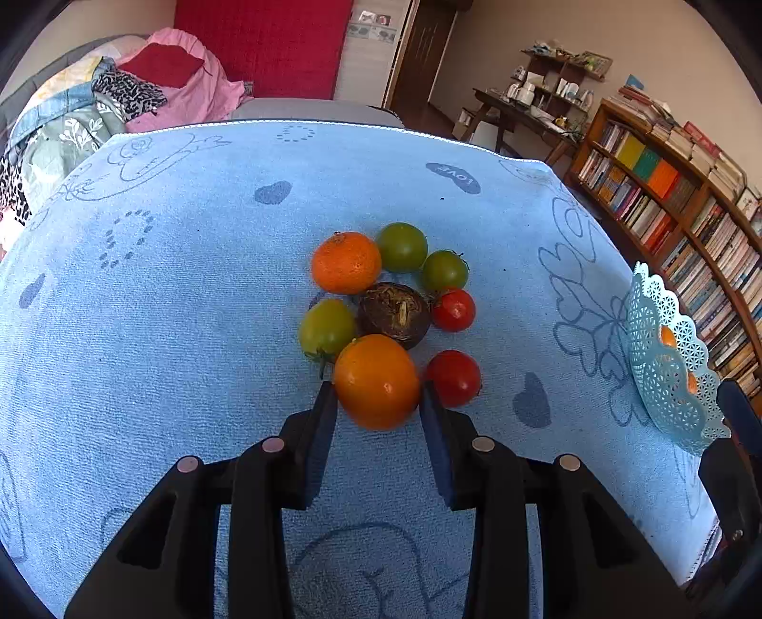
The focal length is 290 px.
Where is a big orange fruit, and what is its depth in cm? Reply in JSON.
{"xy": [376, 381], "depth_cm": 11.2}
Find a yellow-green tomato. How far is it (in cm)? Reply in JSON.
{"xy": [326, 330], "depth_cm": 13.4}
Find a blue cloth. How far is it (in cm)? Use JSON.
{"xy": [167, 310], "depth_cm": 13.8}
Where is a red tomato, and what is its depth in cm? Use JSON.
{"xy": [454, 377], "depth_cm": 13.4}
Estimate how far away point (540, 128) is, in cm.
127.7
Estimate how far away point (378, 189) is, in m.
0.26
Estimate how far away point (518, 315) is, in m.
0.20
